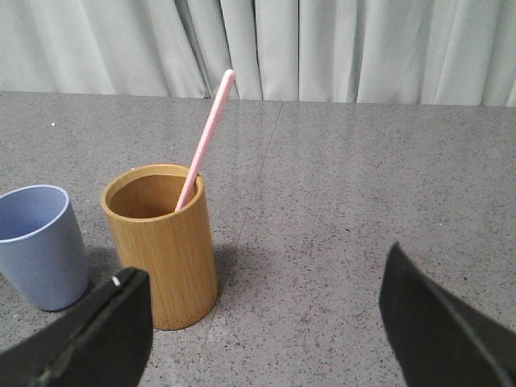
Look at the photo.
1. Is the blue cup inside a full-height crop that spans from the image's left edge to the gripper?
Yes
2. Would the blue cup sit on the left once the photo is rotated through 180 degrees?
No
